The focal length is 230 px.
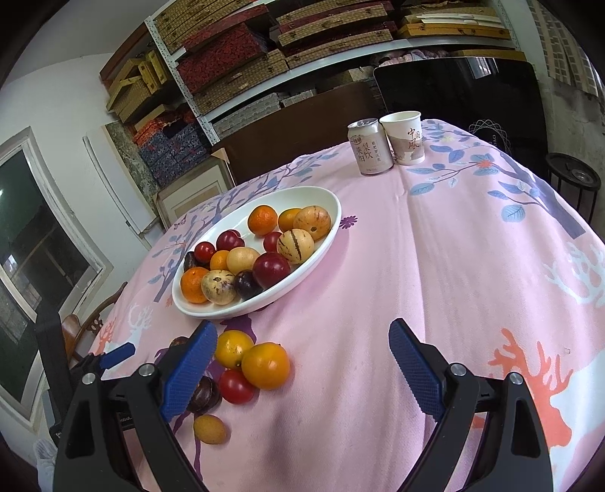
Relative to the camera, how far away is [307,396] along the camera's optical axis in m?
0.153

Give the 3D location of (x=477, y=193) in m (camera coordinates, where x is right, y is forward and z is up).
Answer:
(0.205, 0.212, 0.077)

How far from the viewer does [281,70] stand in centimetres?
84.7

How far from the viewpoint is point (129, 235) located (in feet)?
3.902

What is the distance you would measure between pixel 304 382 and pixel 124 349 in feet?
0.792

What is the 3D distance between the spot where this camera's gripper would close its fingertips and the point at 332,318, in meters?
0.076

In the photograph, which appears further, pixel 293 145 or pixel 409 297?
pixel 293 145

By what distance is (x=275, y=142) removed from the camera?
1083 millimetres

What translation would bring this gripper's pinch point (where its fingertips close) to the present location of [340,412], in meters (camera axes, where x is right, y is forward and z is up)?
(0.024, 0.004, -0.069)

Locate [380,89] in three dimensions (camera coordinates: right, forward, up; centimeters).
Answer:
(33.2, 77.7, 73.1)

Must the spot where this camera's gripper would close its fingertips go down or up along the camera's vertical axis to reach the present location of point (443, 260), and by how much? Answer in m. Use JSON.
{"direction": "up", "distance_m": 0.035}

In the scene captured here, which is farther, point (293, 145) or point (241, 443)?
point (293, 145)

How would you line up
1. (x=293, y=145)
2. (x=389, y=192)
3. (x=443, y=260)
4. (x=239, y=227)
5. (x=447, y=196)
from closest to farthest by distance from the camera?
(x=443, y=260) < (x=447, y=196) < (x=389, y=192) < (x=239, y=227) < (x=293, y=145)

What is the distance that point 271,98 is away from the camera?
3.269 ft

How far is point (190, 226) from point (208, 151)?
91.2 centimetres

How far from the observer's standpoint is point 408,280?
0.627 feet

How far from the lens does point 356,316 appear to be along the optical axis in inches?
7.49

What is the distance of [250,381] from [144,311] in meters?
0.330

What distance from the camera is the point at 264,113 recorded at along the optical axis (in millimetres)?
1046

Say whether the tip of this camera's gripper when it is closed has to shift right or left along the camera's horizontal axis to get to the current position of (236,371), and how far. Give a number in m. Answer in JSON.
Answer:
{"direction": "left", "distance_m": 0.056}

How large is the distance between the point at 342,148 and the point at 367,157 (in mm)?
204

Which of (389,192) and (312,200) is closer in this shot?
(389,192)

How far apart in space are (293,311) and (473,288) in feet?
0.545

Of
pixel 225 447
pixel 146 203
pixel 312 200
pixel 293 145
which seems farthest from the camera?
pixel 146 203

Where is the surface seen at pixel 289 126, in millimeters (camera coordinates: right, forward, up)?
(-71, 1028, 653)

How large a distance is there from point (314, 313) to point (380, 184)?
23.3 cm

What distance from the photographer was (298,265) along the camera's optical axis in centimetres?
24.7
